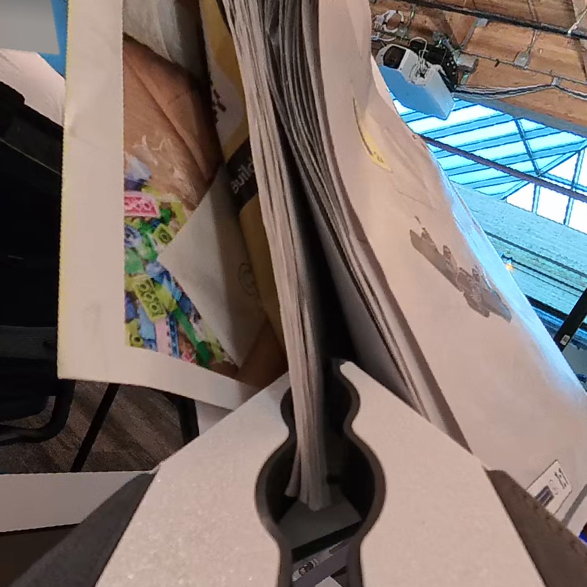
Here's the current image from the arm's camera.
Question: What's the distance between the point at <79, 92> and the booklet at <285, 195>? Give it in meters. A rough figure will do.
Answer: 0.05

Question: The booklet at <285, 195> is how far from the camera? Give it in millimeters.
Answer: 134

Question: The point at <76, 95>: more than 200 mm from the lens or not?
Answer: No

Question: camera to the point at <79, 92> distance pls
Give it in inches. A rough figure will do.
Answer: 5

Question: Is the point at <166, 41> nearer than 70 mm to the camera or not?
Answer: No

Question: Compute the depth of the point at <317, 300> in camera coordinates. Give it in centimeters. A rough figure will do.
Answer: 14

